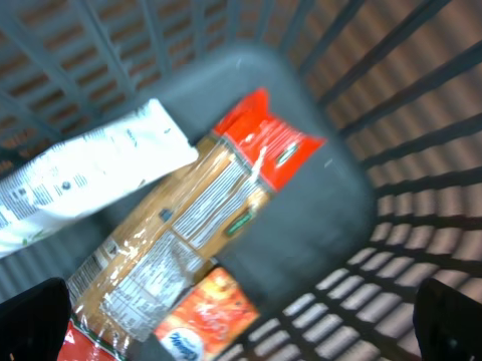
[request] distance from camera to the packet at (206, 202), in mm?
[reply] About 265 mm.
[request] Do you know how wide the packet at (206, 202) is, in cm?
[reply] My estimate is 7 cm.
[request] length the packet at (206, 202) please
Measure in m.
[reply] around 0.23 m
